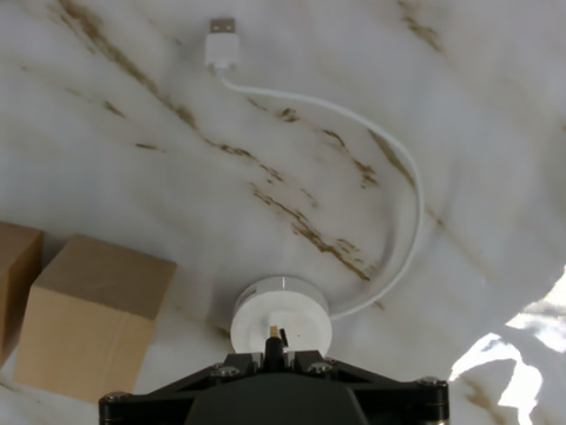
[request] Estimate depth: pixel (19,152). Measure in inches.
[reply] 11.2 in
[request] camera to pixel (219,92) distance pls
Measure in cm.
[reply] 27.4 cm
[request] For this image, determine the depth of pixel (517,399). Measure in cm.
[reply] 35.3 cm
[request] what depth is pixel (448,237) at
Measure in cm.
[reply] 30.7 cm
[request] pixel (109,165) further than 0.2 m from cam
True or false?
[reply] true
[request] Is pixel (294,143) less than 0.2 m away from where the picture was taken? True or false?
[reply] false
